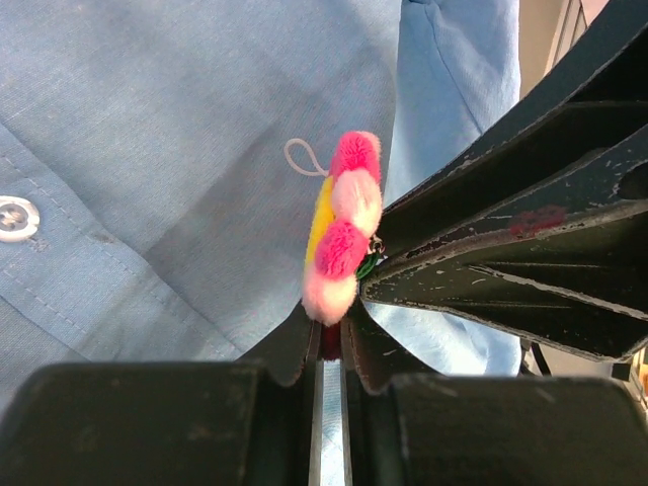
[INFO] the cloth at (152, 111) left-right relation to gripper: left
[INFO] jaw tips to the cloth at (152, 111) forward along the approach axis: 2.3 centimeters
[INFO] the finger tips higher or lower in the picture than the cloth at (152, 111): lower
